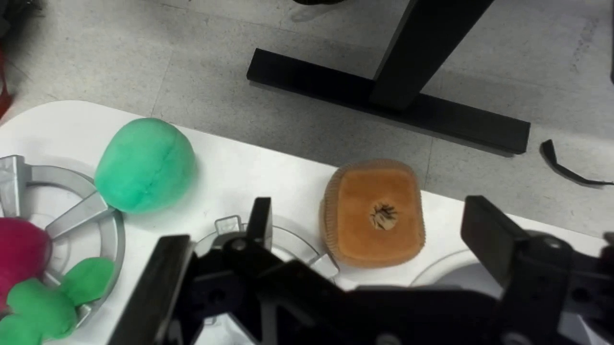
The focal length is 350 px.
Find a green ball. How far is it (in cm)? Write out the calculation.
Pixel: (146, 171)
Opposite edges: (122, 211), (173, 126)
Size in pixels = √((173 − 122)² + (211 − 126)²) = 99 px
Physical size ≈ 6.8 cm
Distance = focal length × physical size / size in pixels = 350 × 6.8 / 99 = 24.0 cm
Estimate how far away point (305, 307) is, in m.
0.08
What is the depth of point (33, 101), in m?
0.80
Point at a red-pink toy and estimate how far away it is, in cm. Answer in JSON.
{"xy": [24, 240], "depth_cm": 24.0}
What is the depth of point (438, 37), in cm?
54.3
